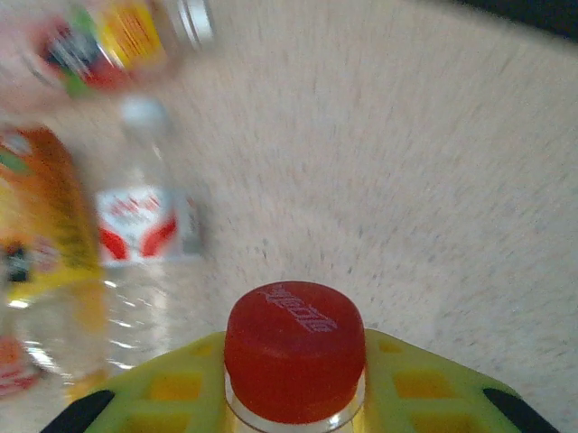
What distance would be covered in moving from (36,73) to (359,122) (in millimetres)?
256

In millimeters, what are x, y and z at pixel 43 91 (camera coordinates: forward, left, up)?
(277, 195, 102)

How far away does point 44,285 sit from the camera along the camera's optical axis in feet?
0.75

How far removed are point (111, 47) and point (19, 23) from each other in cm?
7.3

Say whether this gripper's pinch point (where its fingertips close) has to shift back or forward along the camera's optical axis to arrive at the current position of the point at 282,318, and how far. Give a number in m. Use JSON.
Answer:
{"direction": "back", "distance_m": 0.018}

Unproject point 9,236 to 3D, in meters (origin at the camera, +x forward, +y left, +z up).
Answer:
(0.237, 0.190, -0.011)

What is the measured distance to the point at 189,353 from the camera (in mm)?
78

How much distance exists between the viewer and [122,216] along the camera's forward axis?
0.23 meters

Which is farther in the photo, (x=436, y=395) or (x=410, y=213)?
(x=410, y=213)

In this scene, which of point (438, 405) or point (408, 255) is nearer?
point (438, 405)

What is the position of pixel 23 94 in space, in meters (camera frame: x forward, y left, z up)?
(0.277, 0.211, 0.100)

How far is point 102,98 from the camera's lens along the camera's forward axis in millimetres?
309

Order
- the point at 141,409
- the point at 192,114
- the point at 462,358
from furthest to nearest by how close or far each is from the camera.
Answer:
the point at 192,114 > the point at 462,358 > the point at 141,409

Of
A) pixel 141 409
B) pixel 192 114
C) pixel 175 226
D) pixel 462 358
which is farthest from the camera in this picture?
pixel 192 114

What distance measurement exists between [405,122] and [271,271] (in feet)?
0.56

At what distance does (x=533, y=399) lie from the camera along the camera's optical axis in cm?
27.0

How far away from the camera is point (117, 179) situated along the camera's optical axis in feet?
0.98

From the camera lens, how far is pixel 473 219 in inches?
11.33

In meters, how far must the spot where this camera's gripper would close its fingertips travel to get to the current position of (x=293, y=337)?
0.03

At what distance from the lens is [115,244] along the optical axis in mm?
229

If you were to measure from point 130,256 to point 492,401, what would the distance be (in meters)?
0.22

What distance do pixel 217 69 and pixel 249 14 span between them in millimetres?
60

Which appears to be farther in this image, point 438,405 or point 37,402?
point 37,402

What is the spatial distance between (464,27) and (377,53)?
0.08 metres

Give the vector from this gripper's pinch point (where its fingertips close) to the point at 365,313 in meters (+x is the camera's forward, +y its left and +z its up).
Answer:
(0.188, -0.058, -0.040)

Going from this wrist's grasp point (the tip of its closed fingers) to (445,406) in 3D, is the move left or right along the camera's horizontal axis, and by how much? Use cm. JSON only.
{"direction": "right", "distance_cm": 2.4}

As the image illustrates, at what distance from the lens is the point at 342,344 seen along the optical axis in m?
0.07
